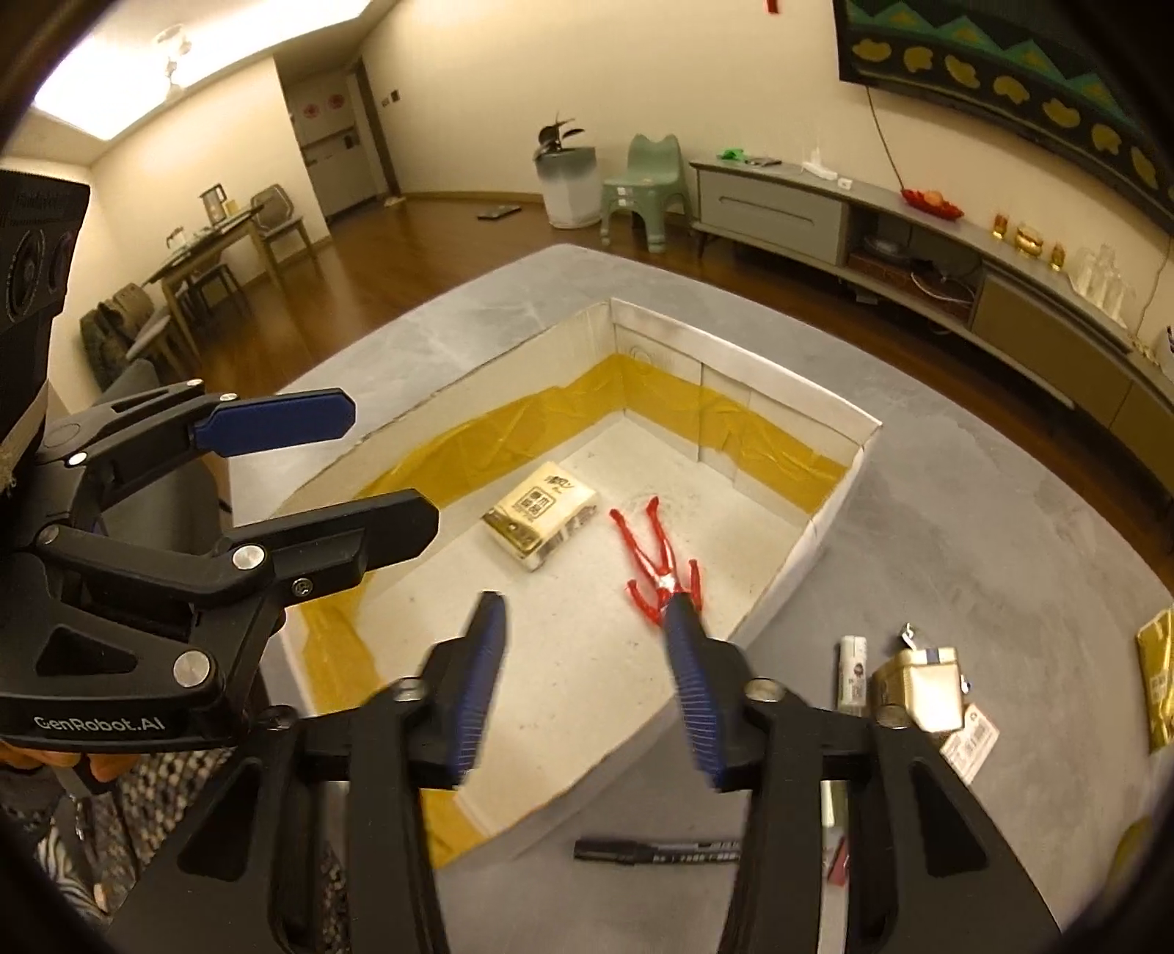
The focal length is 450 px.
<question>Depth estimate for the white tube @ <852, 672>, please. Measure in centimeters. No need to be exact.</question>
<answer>About 22 cm.</answer>
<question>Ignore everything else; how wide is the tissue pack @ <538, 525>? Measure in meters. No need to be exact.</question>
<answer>About 0.07 m.</answer>
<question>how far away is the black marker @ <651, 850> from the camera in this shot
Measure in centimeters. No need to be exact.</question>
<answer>About 18 cm.</answer>
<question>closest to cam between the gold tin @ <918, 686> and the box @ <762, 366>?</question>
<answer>The gold tin.</answer>
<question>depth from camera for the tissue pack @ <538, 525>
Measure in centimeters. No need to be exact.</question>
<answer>About 32 cm.</answer>
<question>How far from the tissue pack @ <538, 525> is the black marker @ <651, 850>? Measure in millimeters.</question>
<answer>About 227 mm.</answer>
